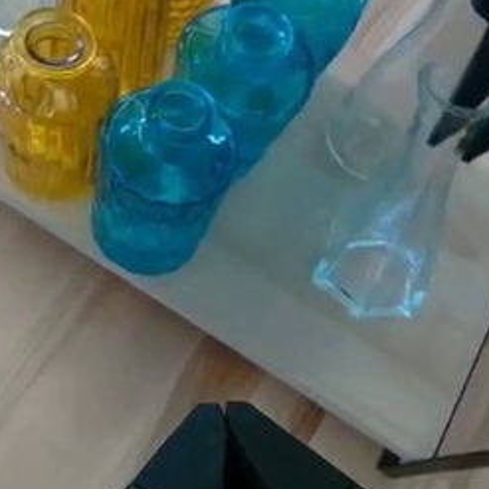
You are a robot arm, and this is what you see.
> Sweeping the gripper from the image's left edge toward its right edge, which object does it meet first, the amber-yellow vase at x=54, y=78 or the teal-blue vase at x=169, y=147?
the amber-yellow vase
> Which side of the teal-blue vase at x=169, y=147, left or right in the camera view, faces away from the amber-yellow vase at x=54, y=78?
right
